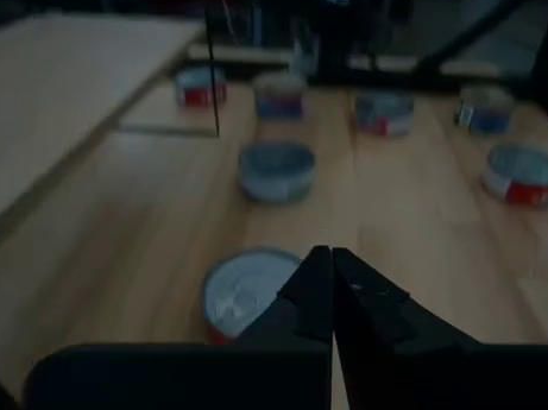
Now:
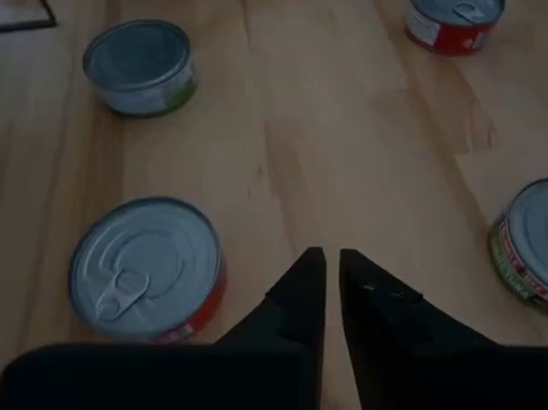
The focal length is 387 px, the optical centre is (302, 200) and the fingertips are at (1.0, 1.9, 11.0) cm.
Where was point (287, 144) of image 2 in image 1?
[373, 241]
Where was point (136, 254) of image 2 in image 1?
[251, 285]
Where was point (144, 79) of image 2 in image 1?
[276, 175]
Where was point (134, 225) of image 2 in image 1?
[251, 267]
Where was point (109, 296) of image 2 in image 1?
[227, 307]
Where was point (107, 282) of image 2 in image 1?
[227, 297]
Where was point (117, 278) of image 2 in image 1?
[235, 296]
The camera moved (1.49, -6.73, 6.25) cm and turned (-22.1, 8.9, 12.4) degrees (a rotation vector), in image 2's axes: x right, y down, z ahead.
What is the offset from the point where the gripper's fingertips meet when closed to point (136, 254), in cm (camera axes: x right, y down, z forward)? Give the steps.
Same point in image 1: (251, 285)
Lens distortion: small
Without the rotation = (251, 285) rotated by (22.1, -8.9, -12.4) degrees = (193, 151)
Disparity in y = 151 - 254 = -103 px
Pixels from centre = 151 - 200 = -49 px
Depth = (focal length * move down - pixels from centre * move ahead) / disparity = (387 * (-6.73) - (-49) * 6.25) / (-103) = (-2604.51 - (-306.25)) / (-103) = -2298.26 / (-103) = 22.3 cm
Right of the camera = (x - centre x) * depth / focal length = (136 - 302) * 22.3 / 387 = -9.6 cm
Down from the camera = (y - centre y) * depth / focal length = (254 - 200) * 22.3 / 387 = 3.1 cm
Offset = (right, down, depth) - fingertips = (-9.6, 3.1, 22.3) - (1.0, 1.9, 11.0) = (-10.6, 1.2, 11.3) cm
Between the fingers? no
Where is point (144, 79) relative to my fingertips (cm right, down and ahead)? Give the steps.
Same point in image 1: (276, 175)
Lens distortion: small
Without the rotation = (276, 175) rotated by (22.1, -8.9, -12.4) degrees = (185, 26)
Disparity in y = 26 - 79 = -53 px
Pixels from centre = 26 - 200 = -174 px
Depth = (focal length * move down - pixels from centre * move ahead) / disparity = (387 * (-6.73) - (-174) * 6.25) / (-53) = (-2604.51 - (-1087.5)) / (-53) = -1517.01 / (-53) = 28.6 cm
Right of the camera ~ -11.7 cm
Down from the camera ~ -9.1 cm
Offset = (right, down, depth) - fingertips = (-11.7, -9.1, 28.6) - (1.0, 1.9, 11.0) = (-12.7, -11.0, 17.6) cm
Between the fingers? no
